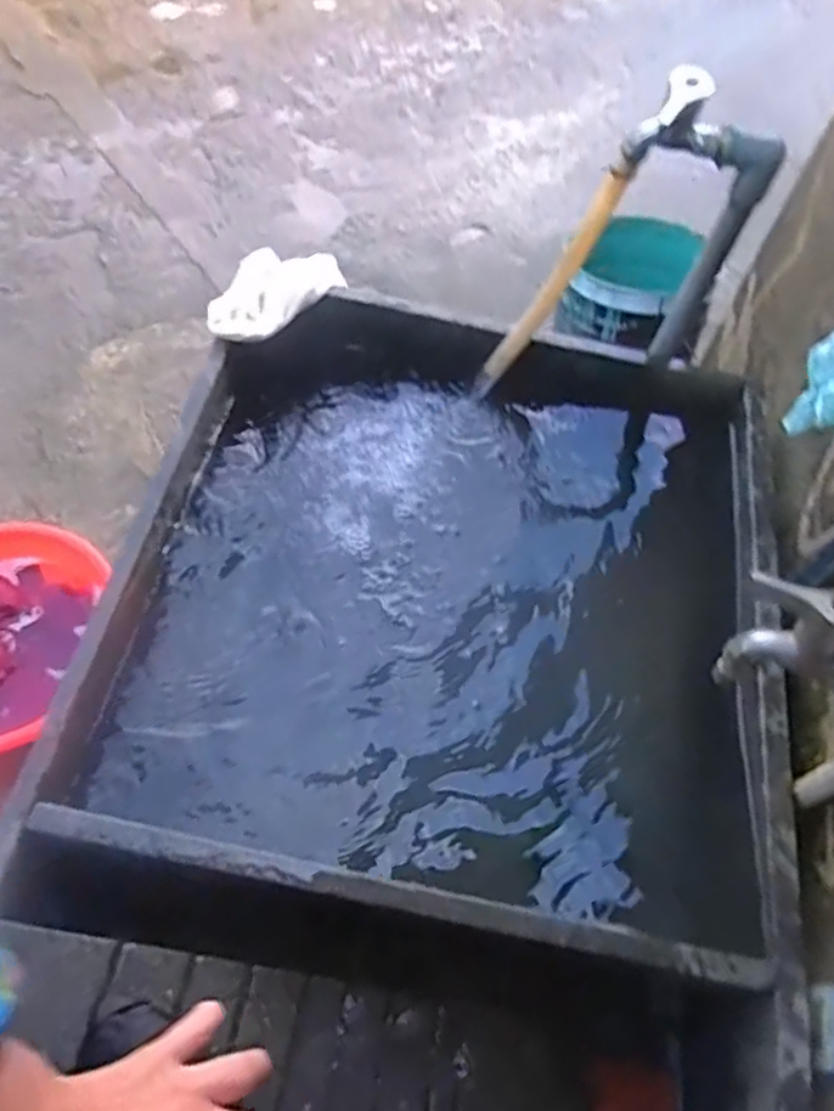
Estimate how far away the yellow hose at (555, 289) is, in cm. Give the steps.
Endpoints: (629, 161), (478, 397)
Actual size ≈ 26.4 cm
Size in pixels = sqrt((629 - 478)^2 + (397 - 161)^2) = 280 px
Focal length ≈ 780 px
Depth = focal length * actual size / size in pixels = 780 * 26.4 / 280 = 73.5 cm
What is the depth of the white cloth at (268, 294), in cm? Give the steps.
Endpoints: (210, 333), (330, 254)
Actual size ≈ 14.4 cm
Size in pixels = sqrt((330 - 210)^2 + (333 - 254)^2) = 144 px
Depth = focal length * actual size / size in pixels = 780 * 14.4 / 144 = 78.0 cm
